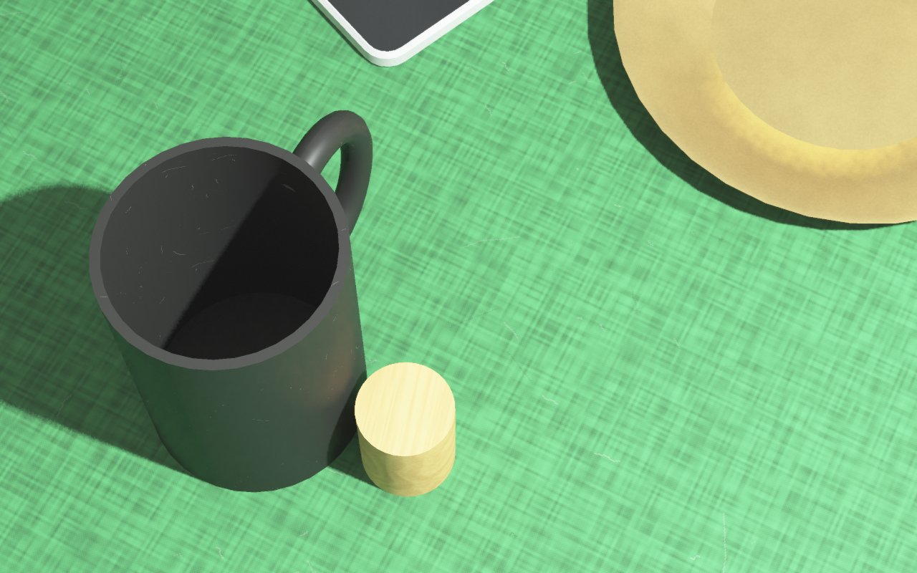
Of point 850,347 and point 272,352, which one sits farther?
point 850,347

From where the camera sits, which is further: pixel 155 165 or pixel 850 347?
pixel 850 347

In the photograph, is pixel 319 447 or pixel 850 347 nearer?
pixel 319 447

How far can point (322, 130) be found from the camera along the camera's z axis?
0.490 meters

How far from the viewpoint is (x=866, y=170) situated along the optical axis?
0.573 m

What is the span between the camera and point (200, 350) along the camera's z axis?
0.551m

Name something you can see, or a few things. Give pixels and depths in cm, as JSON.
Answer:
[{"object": "mug", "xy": [237, 290], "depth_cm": 55.6}]

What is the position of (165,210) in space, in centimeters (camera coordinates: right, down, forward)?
(-8.4, -2.2, 49.2)

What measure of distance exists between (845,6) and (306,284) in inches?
8.63

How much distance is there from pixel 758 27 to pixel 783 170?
0.063m

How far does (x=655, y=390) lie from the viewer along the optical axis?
1.802 ft

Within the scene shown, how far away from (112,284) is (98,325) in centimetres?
8.7

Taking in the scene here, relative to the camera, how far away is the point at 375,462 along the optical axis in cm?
51.4

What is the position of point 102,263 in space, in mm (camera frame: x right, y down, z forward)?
(-96, -6, 462)

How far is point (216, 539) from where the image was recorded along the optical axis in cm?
52.8

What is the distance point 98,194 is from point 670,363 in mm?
200

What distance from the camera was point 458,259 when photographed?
22.41 inches

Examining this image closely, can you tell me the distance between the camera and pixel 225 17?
0.610 m
